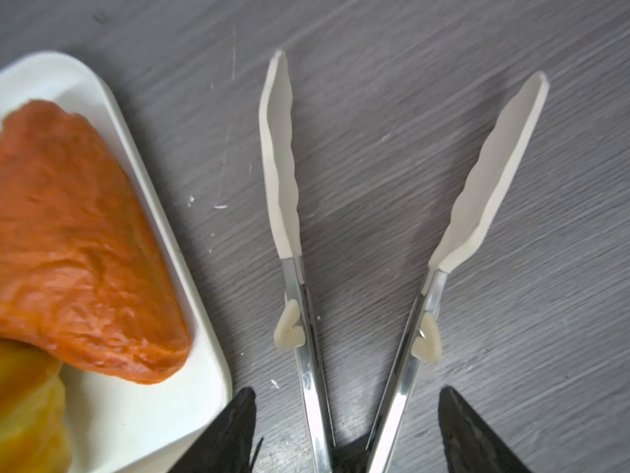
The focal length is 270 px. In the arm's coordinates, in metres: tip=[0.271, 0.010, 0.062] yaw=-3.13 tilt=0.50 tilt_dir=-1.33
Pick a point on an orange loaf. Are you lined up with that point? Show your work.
Orange loaf: at (76, 292)
Spot straight below the gripper: (358, 344)
Offset right in the picture ≈ -0.116 m
Offset up in the picture ≈ 0.032 m
Picture right, in the arm's axes = (cos(yaw), sin(yaw)) = (cos(-3.13), sin(-3.13)) = (-1.000, -0.012)
Picture up, in the arm's axes = (-sin(yaw), cos(yaw)) = (0.012, -1.000)
Move = offset right × picture right + offset up × picture up = -0.116 × (-1.000, -0.012) + 0.032 × (0.012, -1.000) = (0.116, -0.031) m
New position = tip + move = (0.271, 0.010) + (0.116, -0.031) = (0.387, -0.021) m
Length of the move = √(0.116² + (-0.031)²) = 0.120 m
Lined up (within 0.02 m)? 0.120 ≥ 0.02, so no
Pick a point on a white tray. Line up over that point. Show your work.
White tray: at (133, 425)
Spot straight below the gripper: (358, 344)
Offset right in the picture ≈ -0.129 m
Offset up in the picture ≈ -0.045 m
Picture right, in the arm's axes = (cos(yaw), sin(yaw)) = (cos(-3.13), sin(-3.13)) = (-1.000, -0.012)
Picture up, in the arm's axes = (-sin(yaw), cos(yaw)) = (0.012, -1.000)
Move = offset right × picture right + offset up × picture up = -0.129 × (-1.000, -0.012) + (-0.045) × (0.012, -1.000) = (0.128, 0.047) m
New position = tip + move = (0.271, 0.010) + (0.128, 0.047) = (0.399, 0.057) m
Length of the move = √(0.128² + 0.047²) = 0.136 m
Lined up before the move (within 0.02 m)? 0.136 ≥ 0.02, so no
